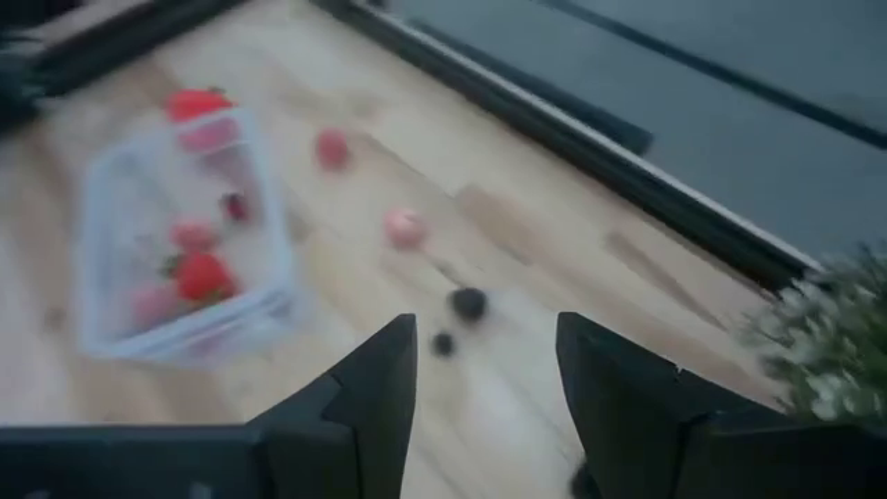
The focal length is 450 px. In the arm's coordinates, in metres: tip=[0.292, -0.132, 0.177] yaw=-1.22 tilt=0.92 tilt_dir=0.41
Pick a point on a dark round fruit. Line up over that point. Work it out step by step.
Dark round fruit: at (466, 298)
Going straight down, the gripper lands at: (486, 452)
Gap right in the picture ≈ -0.010 m
Gap up in the picture ≈ 0.097 m
Picture right, in the arm's axes = (cos(yaw), sin(yaw)) = (cos(-1.22), sin(-1.22)) = (0.344, -0.939)
Picture up, in the arm's axes = (-sin(yaw), cos(yaw)) = (0.939, 0.344)
Move = gap right × picture right + gap up × picture up = -0.010 × (0.344, -0.939) + 0.097 × (0.939, 0.344) = (0.088, 0.043) m
New position = tip + move = (0.292, -0.132) + (0.088, 0.043) = (0.380, -0.089) m
Length of the move = √(0.088² + 0.043²) = 0.098 m
Lined up to begin with (within 0.02 m)? 0.098 ≥ 0.02, so no
